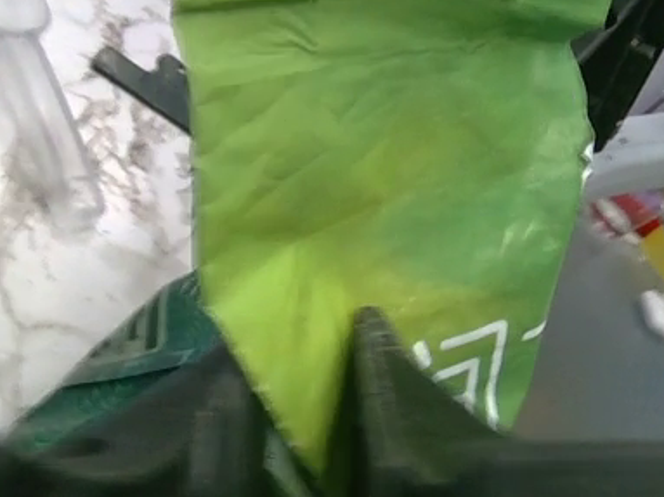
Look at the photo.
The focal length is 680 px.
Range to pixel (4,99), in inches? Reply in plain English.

Relative to the camera, pixel (4,99) sits at a depth of 15.5 in.

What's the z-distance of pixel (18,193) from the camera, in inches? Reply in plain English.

Relative to the camera, pixel (18,193) sits at a depth of 14.2 in.

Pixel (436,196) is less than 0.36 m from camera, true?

yes

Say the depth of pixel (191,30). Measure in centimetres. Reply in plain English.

The distance from the camera to pixel (191,30) is 9.7 cm.

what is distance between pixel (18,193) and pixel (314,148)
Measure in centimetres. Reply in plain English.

The vector from pixel (18,193) to pixel (314,148) has a length of 29.4 cm.

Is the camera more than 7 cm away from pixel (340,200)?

yes

